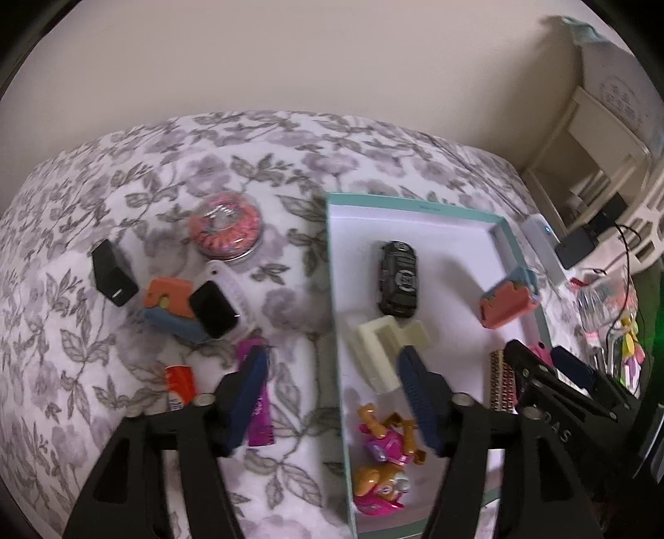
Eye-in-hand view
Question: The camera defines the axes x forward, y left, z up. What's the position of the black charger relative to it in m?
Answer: (0.157, 0.183, 0.010)

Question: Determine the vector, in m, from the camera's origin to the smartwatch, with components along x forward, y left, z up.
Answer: (0.158, 0.076, -0.016)

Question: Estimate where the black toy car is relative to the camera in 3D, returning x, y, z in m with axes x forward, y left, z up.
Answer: (0.198, -0.053, 0.005)

